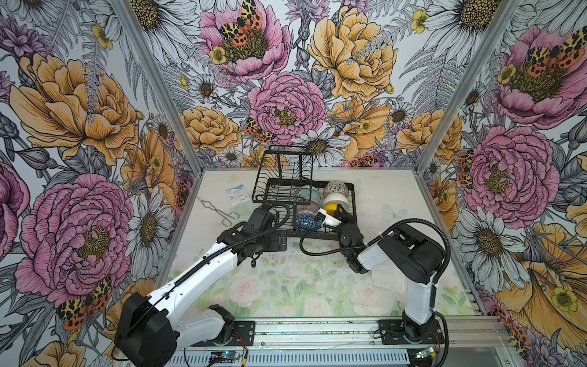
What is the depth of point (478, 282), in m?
0.882
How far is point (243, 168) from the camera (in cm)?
128.1
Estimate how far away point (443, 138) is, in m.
1.088
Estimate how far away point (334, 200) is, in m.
0.967
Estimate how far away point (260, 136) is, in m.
1.124
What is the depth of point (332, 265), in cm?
90.8
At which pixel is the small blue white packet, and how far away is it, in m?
(237, 194), 1.120 m
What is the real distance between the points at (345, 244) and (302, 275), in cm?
23.3
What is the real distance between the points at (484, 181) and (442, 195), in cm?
25.6
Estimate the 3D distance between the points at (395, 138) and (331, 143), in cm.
31.0
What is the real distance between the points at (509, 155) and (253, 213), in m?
0.828
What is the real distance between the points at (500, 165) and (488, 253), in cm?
31.6
